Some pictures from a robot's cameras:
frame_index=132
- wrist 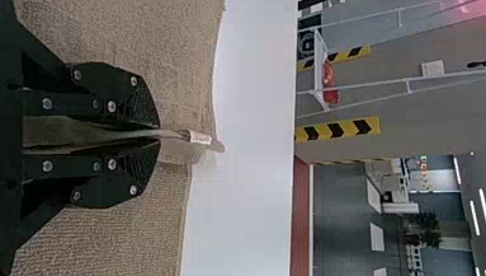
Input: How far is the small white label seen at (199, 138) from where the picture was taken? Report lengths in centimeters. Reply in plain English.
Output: The camera depth at the small white label seen at (199, 138) is 23 cm.
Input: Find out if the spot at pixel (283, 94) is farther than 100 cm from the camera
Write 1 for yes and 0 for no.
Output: 0
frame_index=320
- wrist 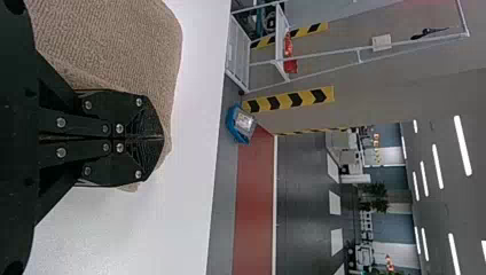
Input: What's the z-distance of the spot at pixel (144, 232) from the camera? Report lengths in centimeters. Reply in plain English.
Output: The camera sees the spot at pixel (144, 232) at a depth of 26 cm.
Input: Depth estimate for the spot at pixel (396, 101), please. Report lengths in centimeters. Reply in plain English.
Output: Measured from the camera, the spot at pixel (396, 101) is 194 cm away.
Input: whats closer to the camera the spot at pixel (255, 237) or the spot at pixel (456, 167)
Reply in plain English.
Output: Of the two, the spot at pixel (255, 237) and the spot at pixel (456, 167), the one nearest the camera is the spot at pixel (255, 237).
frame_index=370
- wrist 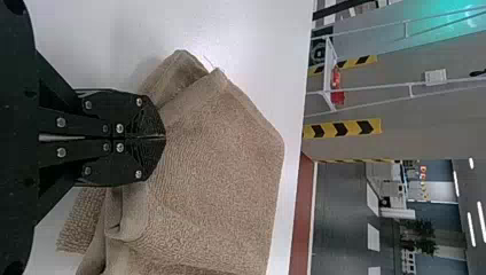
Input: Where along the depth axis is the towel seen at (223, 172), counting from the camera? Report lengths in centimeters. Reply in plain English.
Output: From the lens, the towel seen at (223, 172) is about 28 cm away.
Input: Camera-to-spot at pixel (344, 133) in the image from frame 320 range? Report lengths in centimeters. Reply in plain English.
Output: The distance from the camera to the spot at pixel (344, 133) in the image from frame 320 is 653 cm.
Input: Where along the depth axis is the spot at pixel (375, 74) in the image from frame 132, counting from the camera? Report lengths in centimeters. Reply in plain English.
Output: The spot at pixel (375, 74) in the image from frame 132 lies at roughly 198 cm from the camera.
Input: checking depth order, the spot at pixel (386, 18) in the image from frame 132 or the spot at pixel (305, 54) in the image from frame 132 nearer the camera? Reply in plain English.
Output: Of the spot at pixel (386, 18) in the image from frame 132 and the spot at pixel (305, 54) in the image from frame 132, nearest the camera position is the spot at pixel (386, 18) in the image from frame 132.
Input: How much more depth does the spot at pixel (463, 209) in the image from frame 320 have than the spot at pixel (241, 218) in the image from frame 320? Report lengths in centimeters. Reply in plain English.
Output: From the camera, the spot at pixel (463, 209) in the image from frame 320 is more distant than the spot at pixel (241, 218) in the image from frame 320 by 304 cm.
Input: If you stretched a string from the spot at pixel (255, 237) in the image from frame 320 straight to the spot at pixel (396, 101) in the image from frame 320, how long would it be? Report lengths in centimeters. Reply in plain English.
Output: A straight line from the spot at pixel (255, 237) in the image from frame 320 to the spot at pixel (396, 101) in the image from frame 320 would be 173 cm long.
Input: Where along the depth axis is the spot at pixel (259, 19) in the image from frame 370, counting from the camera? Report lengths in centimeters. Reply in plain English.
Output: The estimated depth of the spot at pixel (259, 19) in the image from frame 370 from the camera is 39 cm.
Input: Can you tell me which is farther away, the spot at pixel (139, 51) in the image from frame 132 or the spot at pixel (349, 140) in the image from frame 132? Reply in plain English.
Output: Of the pair the spot at pixel (139, 51) in the image from frame 132 and the spot at pixel (349, 140) in the image from frame 132, the one farther out is the spot at pixel (349, 140) in the image from frame 132.
